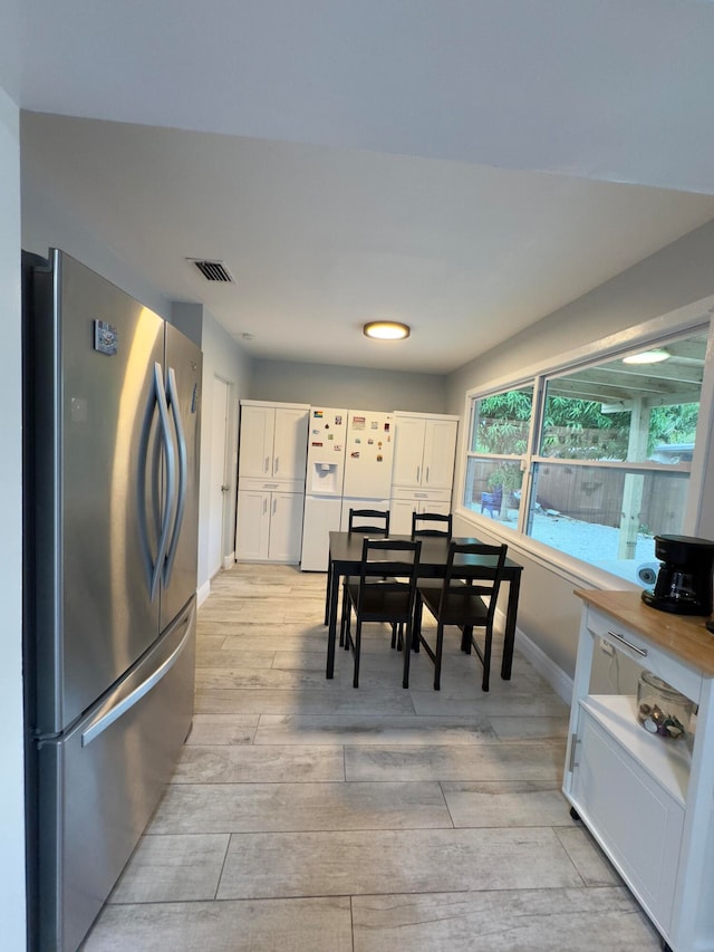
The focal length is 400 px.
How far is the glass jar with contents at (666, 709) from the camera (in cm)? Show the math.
Endpoints: (636, 693), (689, 730)
Actual span ~ 23.5 cm
Span in the image = sqrt((689 - 636)**2 + (730 - 693)**2) = 65 px
Distance from the camera = focal length * actual span / span in the image = 400 * 23.5 / 65 = 144.6 cm
